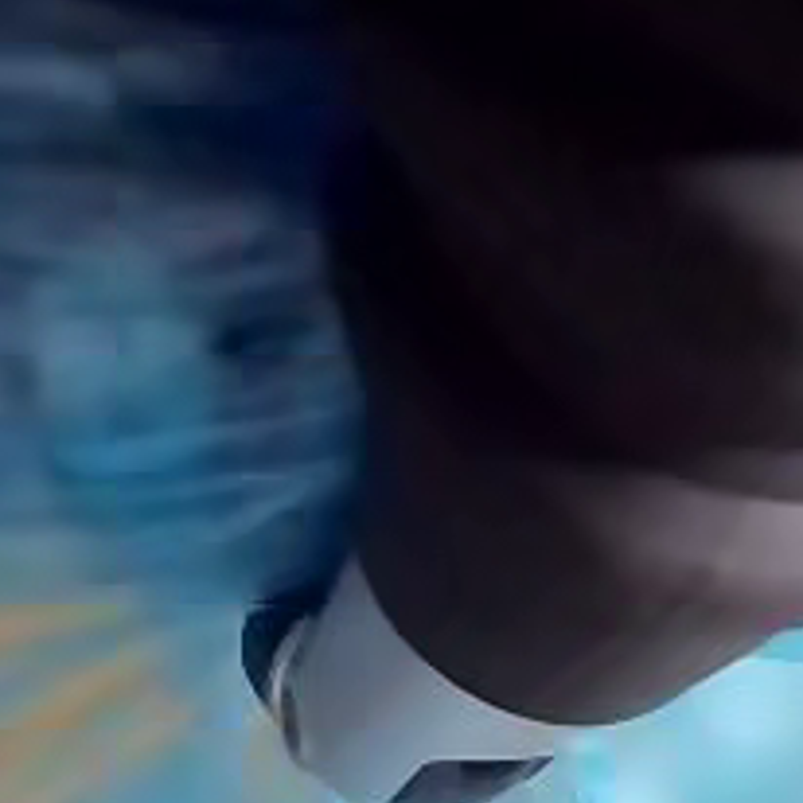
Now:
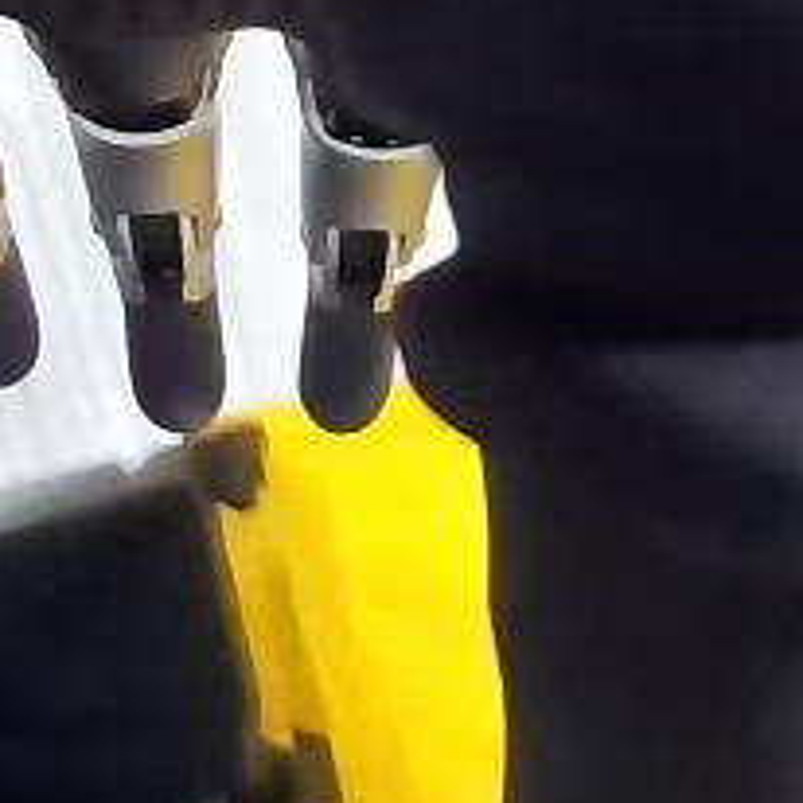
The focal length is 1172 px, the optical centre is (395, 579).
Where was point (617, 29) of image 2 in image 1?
on the gripper
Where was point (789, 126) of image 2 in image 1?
on the gripper
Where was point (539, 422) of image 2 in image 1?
on the gripper
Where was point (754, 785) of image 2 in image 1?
on the gripper
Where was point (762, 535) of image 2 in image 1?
on the gripper
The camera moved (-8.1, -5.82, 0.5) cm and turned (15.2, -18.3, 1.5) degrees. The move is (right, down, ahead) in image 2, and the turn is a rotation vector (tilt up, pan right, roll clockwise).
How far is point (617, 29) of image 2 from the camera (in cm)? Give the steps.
Same point in image 1: it moves with the camera, so can't triangulate
Estimated depth ≈ 5.5 cm
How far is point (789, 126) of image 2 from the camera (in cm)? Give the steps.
Same point in image 1: it moves with the camera, so can't triangulate
Estimated depth ≈ 5.4 cm
